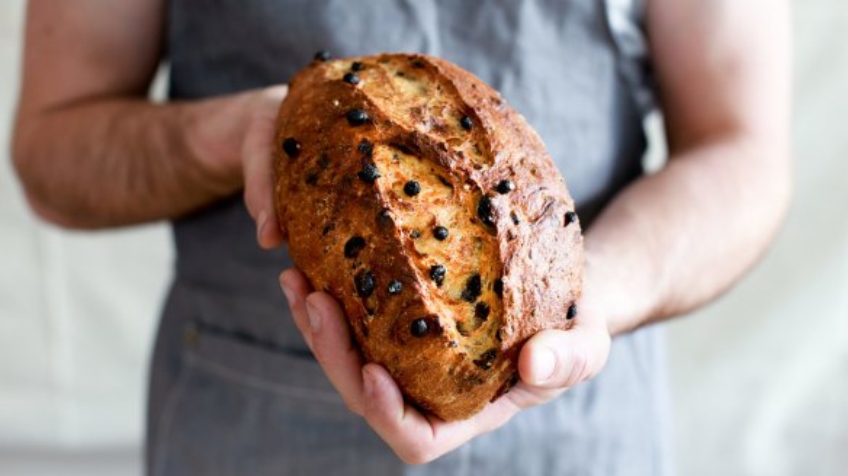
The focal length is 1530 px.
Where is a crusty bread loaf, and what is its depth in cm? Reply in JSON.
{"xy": [427, 221], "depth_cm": 81.4}
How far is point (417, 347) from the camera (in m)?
0.791
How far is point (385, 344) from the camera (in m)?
0.800
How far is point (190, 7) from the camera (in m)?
1.011
